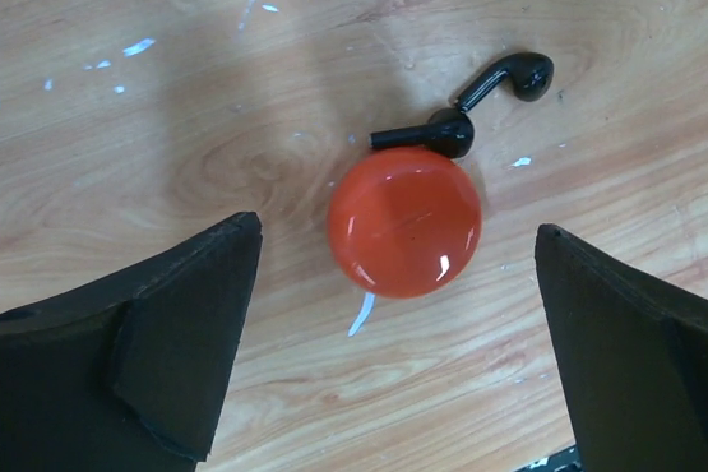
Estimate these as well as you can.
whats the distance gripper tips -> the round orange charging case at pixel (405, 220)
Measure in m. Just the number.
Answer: 0.005
